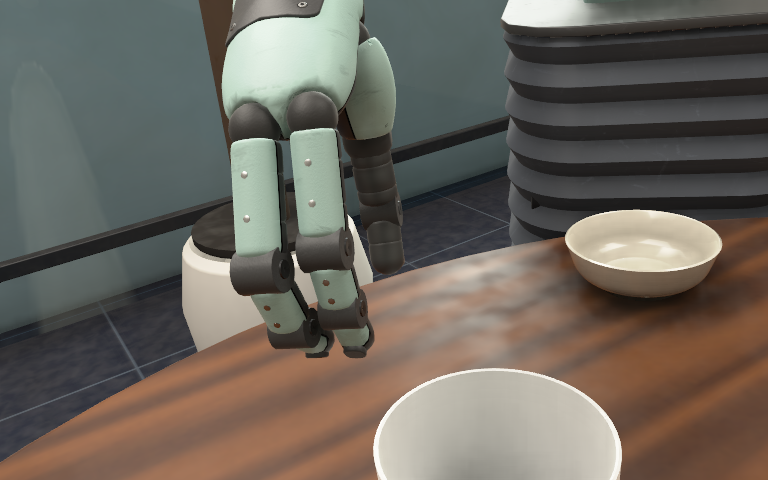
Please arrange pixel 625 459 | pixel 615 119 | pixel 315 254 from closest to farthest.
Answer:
pixel 315 254 < pixel 625 459 < pixel 615 119

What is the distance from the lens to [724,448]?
39.8 centimetres

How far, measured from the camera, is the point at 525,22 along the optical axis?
0.701 m

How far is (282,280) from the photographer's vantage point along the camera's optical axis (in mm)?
194

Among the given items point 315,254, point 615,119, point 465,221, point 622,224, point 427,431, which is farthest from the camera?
point 465,221

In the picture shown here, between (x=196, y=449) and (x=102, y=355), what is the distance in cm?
166.9

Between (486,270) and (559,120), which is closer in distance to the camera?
(486,270)

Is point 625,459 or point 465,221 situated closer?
point 625,459

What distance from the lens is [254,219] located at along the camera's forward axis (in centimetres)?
19.1

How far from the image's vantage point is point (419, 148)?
250.2 cm

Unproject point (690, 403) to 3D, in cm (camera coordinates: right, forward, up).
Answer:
(19.3, 43.6, -10.3)

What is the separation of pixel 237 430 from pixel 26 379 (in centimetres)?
169.3

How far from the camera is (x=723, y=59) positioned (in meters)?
0.647

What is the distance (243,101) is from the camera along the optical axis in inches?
7.81

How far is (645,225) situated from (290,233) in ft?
3.479

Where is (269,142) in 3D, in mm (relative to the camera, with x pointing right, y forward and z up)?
(-32, 195, 27)

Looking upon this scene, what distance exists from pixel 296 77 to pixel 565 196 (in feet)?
1.887

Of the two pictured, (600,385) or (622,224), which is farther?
(622,224)

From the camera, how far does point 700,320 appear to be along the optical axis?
1.705 ft

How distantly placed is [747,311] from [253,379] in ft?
1.229

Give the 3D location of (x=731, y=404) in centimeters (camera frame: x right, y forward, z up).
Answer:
(21.6, 43.1, -10.2)

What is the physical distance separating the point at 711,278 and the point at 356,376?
308mm

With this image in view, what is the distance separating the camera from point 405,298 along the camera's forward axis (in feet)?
1.959
